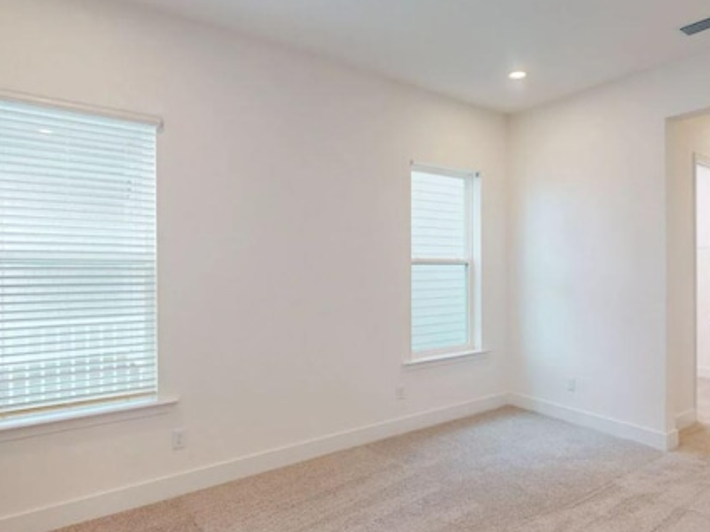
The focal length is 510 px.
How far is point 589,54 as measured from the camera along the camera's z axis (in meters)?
3.39

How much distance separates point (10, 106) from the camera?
268 cm

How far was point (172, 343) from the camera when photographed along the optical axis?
3.04 metres

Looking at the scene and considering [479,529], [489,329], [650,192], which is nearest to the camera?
[479,529]

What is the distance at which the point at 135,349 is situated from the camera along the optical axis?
9.76ft

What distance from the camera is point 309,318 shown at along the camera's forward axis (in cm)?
357

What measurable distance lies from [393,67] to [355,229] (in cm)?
122

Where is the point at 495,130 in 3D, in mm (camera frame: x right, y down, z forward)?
(1341, -1279, 4698)

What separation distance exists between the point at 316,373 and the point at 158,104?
197cm

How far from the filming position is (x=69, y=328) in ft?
9.22

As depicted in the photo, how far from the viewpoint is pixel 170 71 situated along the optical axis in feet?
10.1

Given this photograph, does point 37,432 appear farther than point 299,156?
No

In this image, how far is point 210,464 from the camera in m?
3.17

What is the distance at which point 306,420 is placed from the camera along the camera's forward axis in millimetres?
3556

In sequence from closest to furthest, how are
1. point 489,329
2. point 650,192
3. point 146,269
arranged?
point 146,269
point 650,192
point 489,329

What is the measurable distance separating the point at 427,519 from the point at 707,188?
168 inches

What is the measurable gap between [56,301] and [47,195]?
0.55 metres

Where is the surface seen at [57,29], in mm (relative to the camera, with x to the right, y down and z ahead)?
(-1525, -1223, 2791)

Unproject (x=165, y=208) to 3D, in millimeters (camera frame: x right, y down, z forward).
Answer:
(-1084, -327, 3040)

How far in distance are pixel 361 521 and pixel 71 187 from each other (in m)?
2.34

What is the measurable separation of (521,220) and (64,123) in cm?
362

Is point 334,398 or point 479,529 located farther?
point 334,398
